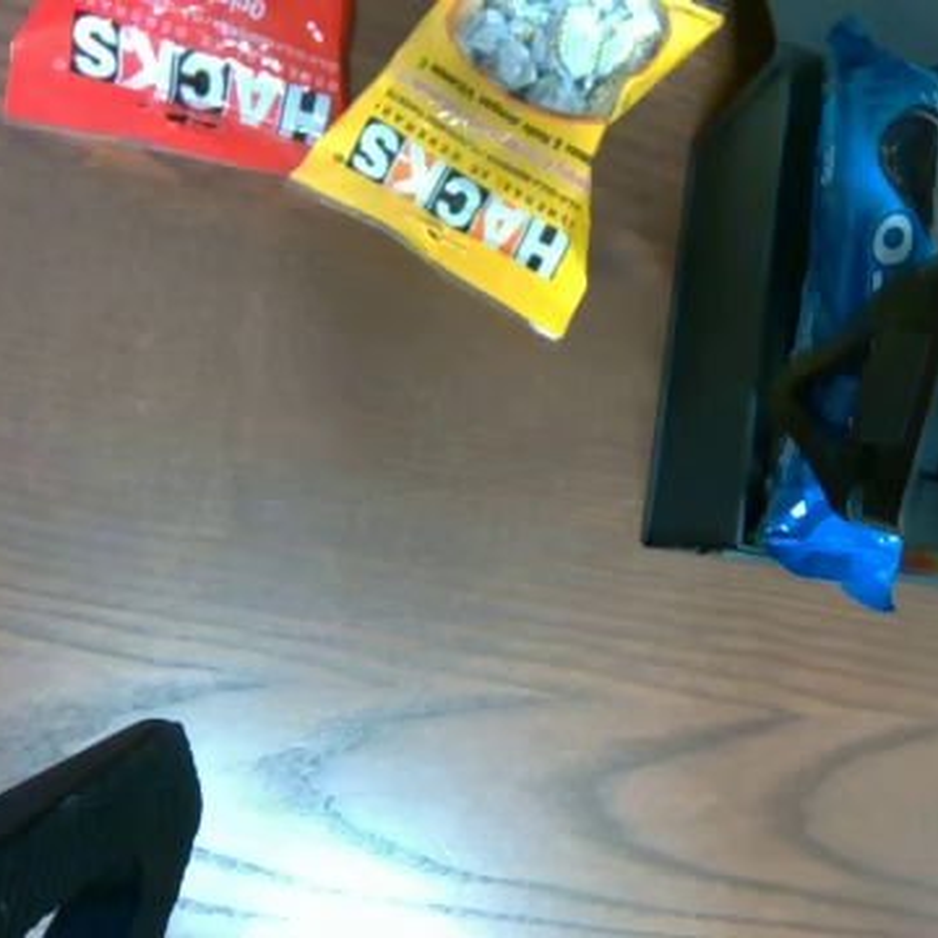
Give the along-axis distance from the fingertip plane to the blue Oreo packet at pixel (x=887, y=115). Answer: 21.5 cm
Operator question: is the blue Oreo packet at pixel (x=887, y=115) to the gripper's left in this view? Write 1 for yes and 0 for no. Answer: 0
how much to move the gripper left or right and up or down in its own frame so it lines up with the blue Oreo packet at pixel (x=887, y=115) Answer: right: 9.7 cm, up: 5.6 cm
